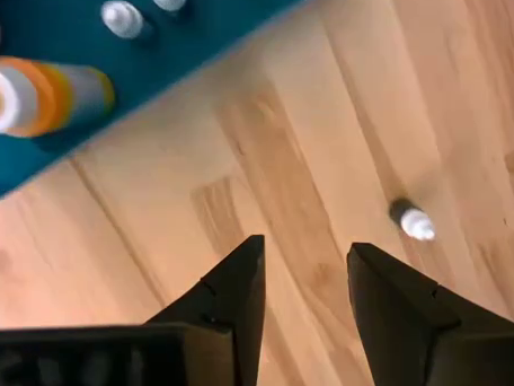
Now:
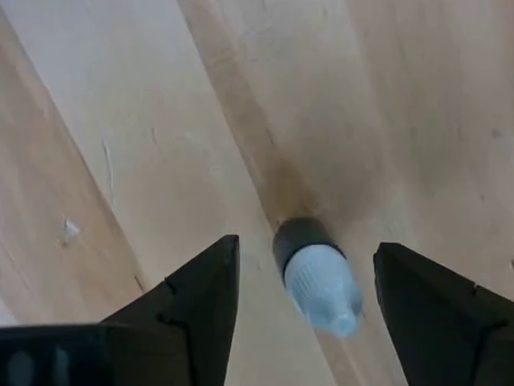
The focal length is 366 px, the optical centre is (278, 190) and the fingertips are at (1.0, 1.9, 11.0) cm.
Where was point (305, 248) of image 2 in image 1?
[408, 210]
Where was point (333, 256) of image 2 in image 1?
[419, 212]
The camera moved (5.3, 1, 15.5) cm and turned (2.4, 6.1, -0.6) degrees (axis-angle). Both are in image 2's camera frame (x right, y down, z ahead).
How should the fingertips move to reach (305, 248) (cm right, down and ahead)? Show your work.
Match in image 1: (408, 210)
Lens distortion: small
Without the rotation = (408, 210) rotated by (-2.4, -6.1, 0.6) degrees = (366, 226)
Shift in x = 366 - 305 = 61 px
Pixels from centre = 366 - 278 = 88 px
Depth = (focal length * move right - pixels from centre * move ahead) / shift = (366 * 5.3 - 88 * 15.5) / 61 = (1939.8 - 1364) / 61 = 575.8 / 61 = 9.4 cm
Right of the camera = (x - centre x) * depth / focal length = (305 - 278) * 9.4 / 366 = 0.7 cm
Down from the camera = (y - centre y) * depth / focal length = (248 - 190) * 9.4 / 366 = 1.5 cm
From the fingertips = (right, down, depth) - fingertips = (0.7, 1.5, 9.4) - (1.0, 1.9, 11.0) = (-0.3, -0.4, -1.6) cm
Between the fingers? yes
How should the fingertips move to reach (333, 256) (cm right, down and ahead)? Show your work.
Match in image 1: (419, 212)
Lens distortion: small
Without the rotation = (419, 212) rotated by (-2.4, -6.1, 0.6) degrees = (376, 228)
Shift in x = 376 - 333 = 43 px
Pixels from centre = 376 - 278 = 98 px
Depth = (focal length * move right - pixels from centre * move ahead) / shift = (366 * 5.3 - 98 * 15.5) / 43 = (1939.8 - 1519) / 43 = 420.8 / 43 = 9.8 cm
Right of the camera = (x - centre x) * depth / focal length = (333 - 278) * 9.8 / 366 = 1.5 cm
Down from the camera = (y - centre y) * depth / focal length = (256 - 190) * 9.8 / 366 = 1.8 cm
From the fingertips = (right, down, depth) - fingertips = (1.5, 1.8, 9.8) - (1.0, 1.9, 11.0) = (0.5, -0.1, -1.2) cm
Between the fingers? yes
